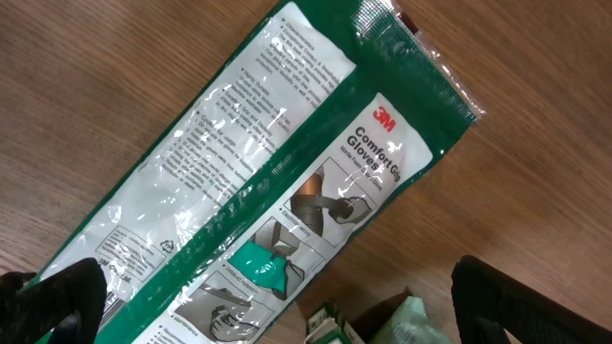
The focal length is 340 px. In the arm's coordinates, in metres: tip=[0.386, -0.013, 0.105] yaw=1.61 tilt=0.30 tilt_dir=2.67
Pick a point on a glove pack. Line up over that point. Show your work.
Glove pack: pixel (259, 199)
Spot straight below the gripper: (254, 182)
Error right in the picture ≈ 0.003 m
Error up in the picture ≈ -0.010 m
Picture right, in the arm's axes = (cos(yaw), sin(yaw)) = (cos(1.61), sin(1.61)) = (-0.039, 0.999)
Picture up, in the arm's axes = (-sin(yaw), cos(yaw)) = (-0.999, -0.039)
Move = error right · picture right + error up · picture up = 0.003 · (-0.039, 0.999) + (-0.010) · (-0.999, -0.039) = (0.010, 0.003) m
Target = tip + move = (0.386, -0.013) + (0.010, 0.003) = (0.396, -0.010) m
Distance to move = √(0.010² + 0.003²) = 0.010 m
Already lined up (within 0.02 m)? 0.010 < 0.02, so yes
